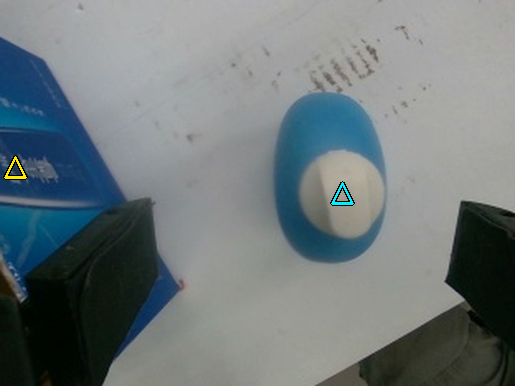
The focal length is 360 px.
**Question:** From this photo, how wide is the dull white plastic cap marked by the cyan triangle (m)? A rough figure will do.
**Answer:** Approx. 0.03 m

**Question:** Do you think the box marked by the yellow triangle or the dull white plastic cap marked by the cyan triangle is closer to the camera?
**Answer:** The dull white plastic cap

